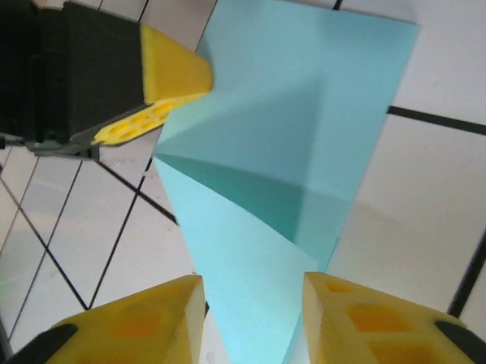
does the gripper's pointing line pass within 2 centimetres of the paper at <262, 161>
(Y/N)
Y
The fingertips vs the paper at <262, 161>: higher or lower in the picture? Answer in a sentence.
The fingertips are lower in the picture.
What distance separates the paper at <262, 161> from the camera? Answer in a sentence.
The paper at <262, 161> sits about 17.7 centimetres away.
